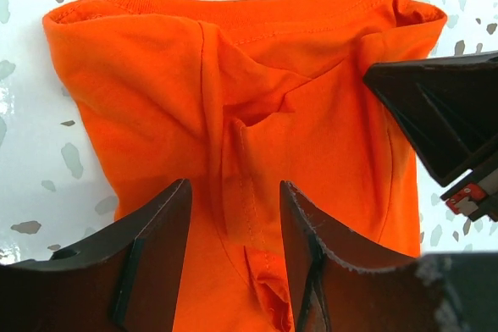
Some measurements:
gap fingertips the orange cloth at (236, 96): 2.0 inches.
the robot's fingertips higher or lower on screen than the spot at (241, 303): Higher.
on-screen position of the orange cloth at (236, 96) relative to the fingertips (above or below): Above.
